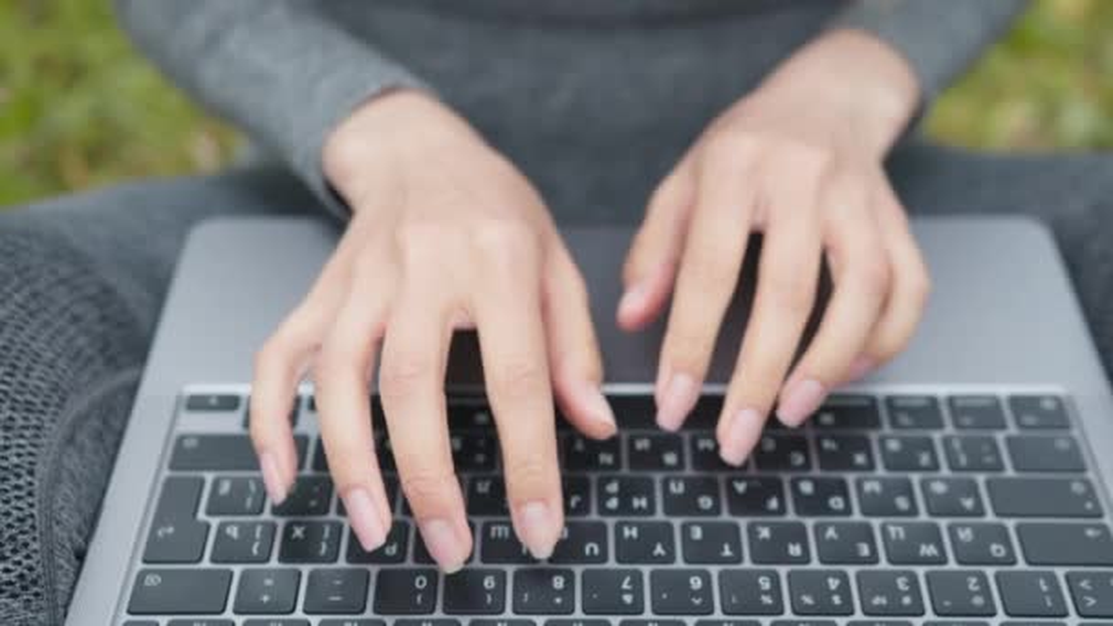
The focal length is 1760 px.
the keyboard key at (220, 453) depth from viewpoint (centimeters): 54.0
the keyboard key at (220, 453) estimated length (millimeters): 41
